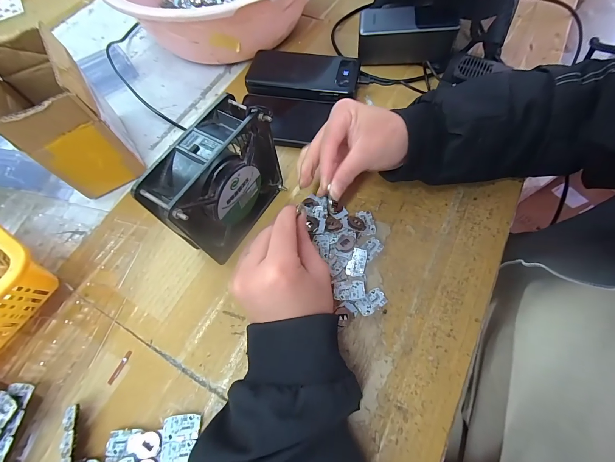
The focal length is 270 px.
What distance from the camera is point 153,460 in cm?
22.0

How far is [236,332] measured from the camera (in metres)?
0.263

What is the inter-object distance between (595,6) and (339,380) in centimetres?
213.1

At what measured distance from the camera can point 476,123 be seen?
0.843ft

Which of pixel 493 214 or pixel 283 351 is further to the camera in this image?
pixel 493 214

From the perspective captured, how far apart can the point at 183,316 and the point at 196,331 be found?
21 millimetres

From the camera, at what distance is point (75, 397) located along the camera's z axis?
0.247m

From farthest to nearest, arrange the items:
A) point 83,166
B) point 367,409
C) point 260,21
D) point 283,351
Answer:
point 260,21
point 83,166
point 367,409
point 283,351

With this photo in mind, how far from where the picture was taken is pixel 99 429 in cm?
23.6

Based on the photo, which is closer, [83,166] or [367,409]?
[367,409]

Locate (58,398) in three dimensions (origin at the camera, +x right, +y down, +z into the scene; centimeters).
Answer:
(-22.4, 15.1, 24.6)

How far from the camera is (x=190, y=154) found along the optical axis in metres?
0.205

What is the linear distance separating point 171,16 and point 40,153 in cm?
21.0

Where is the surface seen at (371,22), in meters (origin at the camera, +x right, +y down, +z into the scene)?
(0.087, -0.285, 0.373)

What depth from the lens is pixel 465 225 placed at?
298mm

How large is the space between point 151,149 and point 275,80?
0.635 feet

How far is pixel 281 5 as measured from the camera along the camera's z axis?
362mm

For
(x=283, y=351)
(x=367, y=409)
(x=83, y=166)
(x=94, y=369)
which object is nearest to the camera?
(x=283, y=351)

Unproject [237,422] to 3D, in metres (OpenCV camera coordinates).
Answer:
(-0.046, 0.125, 0.179)

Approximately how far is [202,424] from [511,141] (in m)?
0.396

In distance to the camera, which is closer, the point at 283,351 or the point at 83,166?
the point at 283,351

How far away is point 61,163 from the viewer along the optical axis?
0.282 metres

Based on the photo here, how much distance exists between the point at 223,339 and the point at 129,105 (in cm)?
37.4
